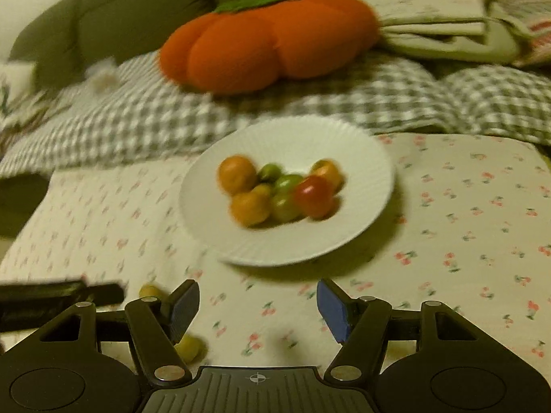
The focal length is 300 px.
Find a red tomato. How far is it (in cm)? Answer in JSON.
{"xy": [313, 195], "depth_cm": 25.3}
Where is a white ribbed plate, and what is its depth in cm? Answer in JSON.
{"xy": [293, 142], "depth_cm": 34.4}
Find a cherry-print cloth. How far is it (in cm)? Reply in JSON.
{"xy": [476, 230], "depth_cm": 22.9}
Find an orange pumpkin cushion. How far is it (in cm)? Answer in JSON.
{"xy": [308, 35], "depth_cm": 32.1}
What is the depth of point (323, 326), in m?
0.211
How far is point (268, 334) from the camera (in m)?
0.219
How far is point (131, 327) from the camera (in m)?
0.074
